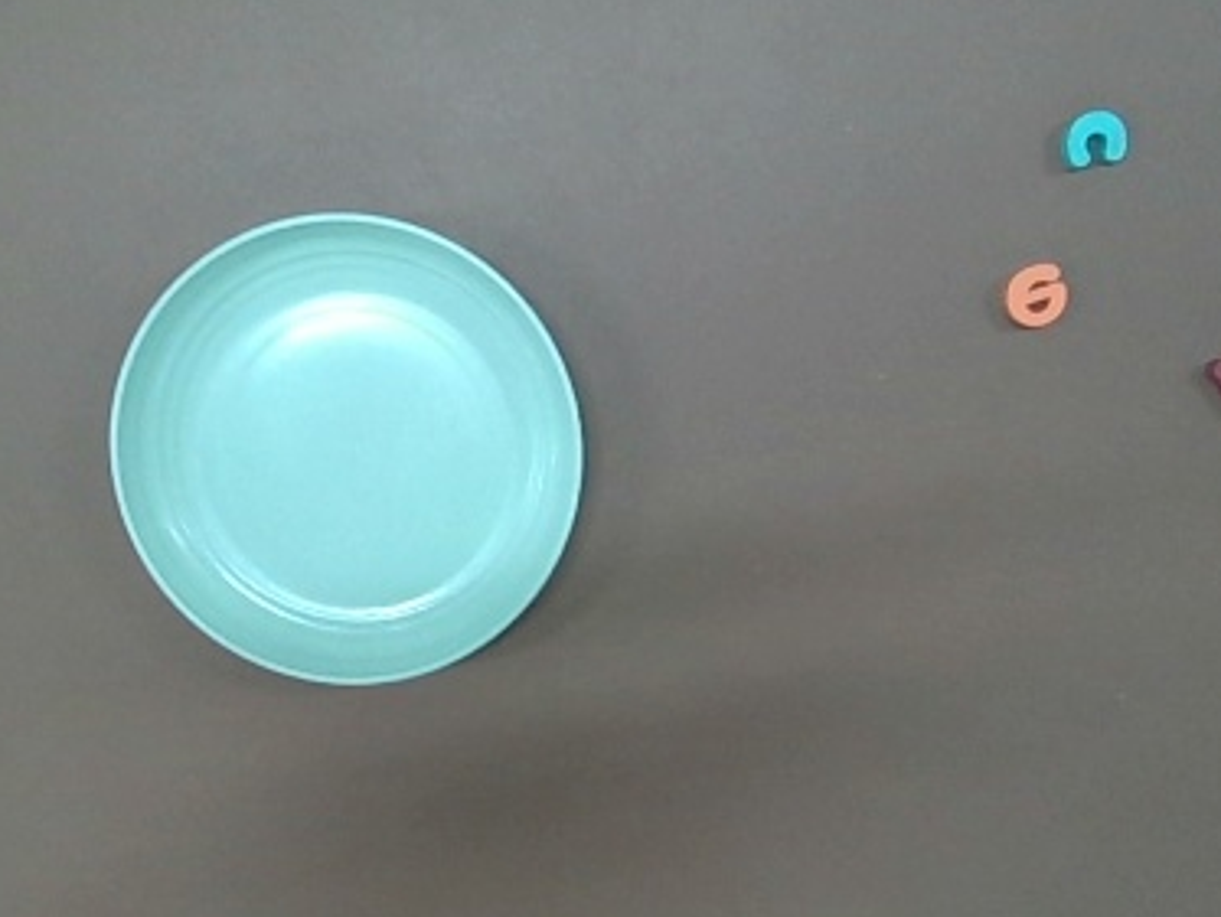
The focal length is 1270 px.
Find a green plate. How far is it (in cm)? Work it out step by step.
Position in the image: (347, 432)
Edges: (112, 450), (579, 450)
Span in pixels = 579 - 112 = 467 px
True span ~ 19.6 cm
Distance from the camera = focal length * true span / span in pixels = 1270 * 19.6 / 467 = 53.3 cm
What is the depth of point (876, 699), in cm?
57.4
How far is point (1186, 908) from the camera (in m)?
0.595
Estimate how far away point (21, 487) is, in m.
0.555
